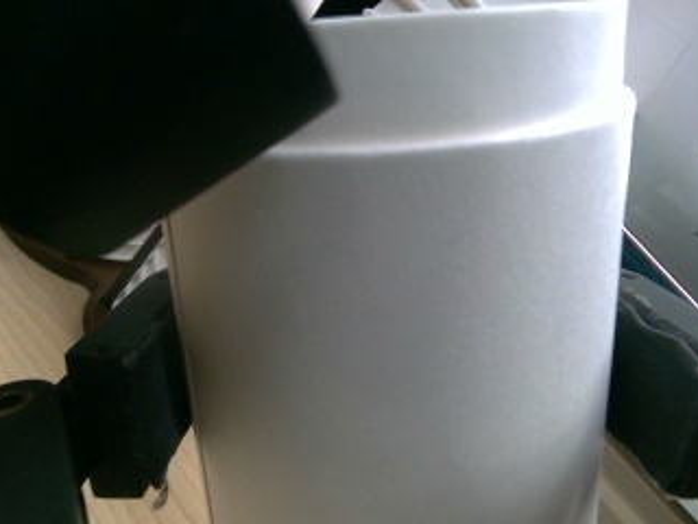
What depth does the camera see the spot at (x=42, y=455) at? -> 0.052 metres
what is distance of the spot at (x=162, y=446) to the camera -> 0.072 metres
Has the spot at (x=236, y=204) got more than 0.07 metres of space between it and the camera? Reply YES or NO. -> NO
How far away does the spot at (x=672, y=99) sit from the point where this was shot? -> 3.957 metres
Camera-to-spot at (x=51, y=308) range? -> 0.260 metres
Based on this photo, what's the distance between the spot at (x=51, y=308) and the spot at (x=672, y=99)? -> 4.896 metres
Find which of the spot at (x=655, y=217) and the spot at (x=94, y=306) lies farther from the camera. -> the spot at (x=655, y=217)
